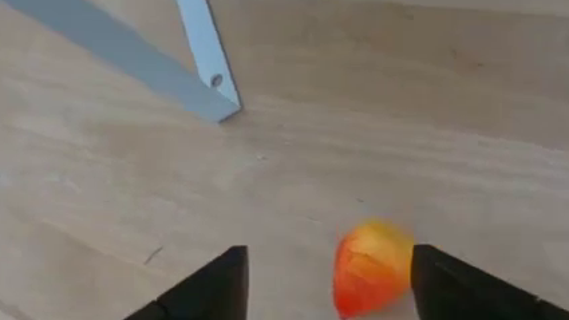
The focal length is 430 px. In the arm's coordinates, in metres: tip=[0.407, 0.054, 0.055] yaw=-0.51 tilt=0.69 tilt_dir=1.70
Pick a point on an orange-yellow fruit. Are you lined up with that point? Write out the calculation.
Orange-yellow fruit: at (375, 248)
Spot straight below the gripper: (368, 264)
Gap right in the picture ≈ 0.003 m
Gap up in the picture ≈ 0.005 m
Picture right, in the arm's axes = (cos(yaw), sin(yaw)) = (cos(-0.51), sin(-0.51)) = (0.873, -0.488)
Picture up, in the arm's axes = (-sin(yaw), cos(yaw)) = (0.488, 0.873)
Move = gap right × picture right + gap up × picture up = 0.003 × (0.873, -0.488) + 0.005 × (0.488, 0.873) = (0.005, 0.003) m
Target = tip + move = (0.407, 0.054) + (0.005, 0.003) = (0.412, 0.057) m
Length of the move = √(0.005² + 0.003²) = 0.006 m
Lined up (within 0.02 m)? 0.006 < 0.02, so yes
